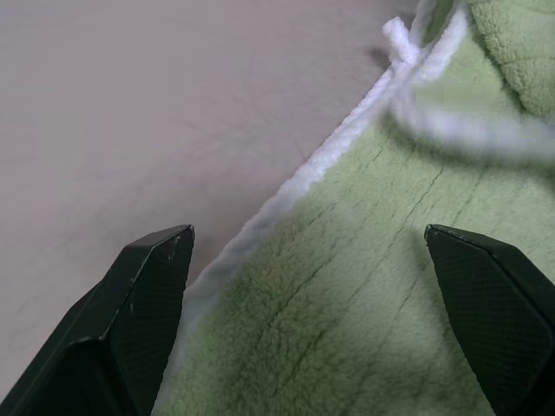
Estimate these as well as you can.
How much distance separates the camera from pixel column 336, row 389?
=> It's roughly 0.079m from the lens.
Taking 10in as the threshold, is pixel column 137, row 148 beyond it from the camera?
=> No.
